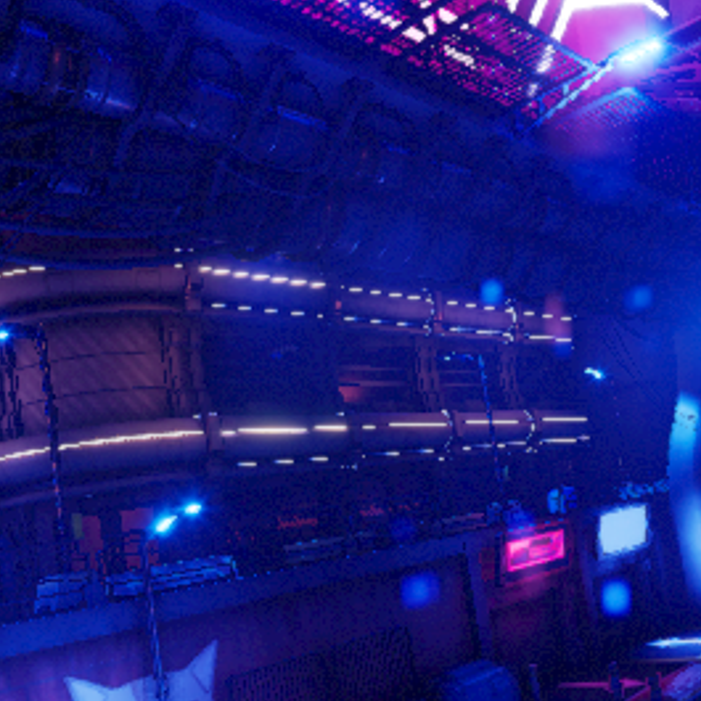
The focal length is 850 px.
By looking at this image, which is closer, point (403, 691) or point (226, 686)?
point (226, 686)

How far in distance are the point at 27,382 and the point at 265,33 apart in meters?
15.6

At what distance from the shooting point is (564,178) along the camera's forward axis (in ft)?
60.6

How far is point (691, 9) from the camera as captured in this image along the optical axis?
38776 millimetres

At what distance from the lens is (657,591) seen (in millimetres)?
28913

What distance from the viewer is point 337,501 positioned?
91.4ft

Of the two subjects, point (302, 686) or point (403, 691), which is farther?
point (403, 691)

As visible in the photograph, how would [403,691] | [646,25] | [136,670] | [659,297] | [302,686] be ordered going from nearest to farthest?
[136,670] < [302,686] < [403,691] < [659,297] < [646,25]

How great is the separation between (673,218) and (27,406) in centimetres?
1816

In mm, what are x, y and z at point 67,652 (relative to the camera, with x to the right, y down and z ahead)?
(-4677, 5308, 15783)

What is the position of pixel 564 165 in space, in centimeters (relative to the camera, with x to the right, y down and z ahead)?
(463, -389, 1774)

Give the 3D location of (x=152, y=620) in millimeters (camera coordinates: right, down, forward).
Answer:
(-3382, 4945, 16142)

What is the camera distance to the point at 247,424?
83.6 ft

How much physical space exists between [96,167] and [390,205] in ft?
17.4

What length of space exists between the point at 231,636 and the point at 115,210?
8.90 meters

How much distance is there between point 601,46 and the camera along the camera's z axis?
3921cm

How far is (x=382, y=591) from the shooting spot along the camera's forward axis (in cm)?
2058

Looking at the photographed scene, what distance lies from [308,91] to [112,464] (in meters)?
12.9

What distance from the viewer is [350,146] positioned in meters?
14.9

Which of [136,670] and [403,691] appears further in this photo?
[403,691]

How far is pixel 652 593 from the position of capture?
28.9 metres

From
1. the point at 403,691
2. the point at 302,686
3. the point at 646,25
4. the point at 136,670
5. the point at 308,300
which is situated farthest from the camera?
the point at 646,25

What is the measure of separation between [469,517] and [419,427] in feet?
22.0
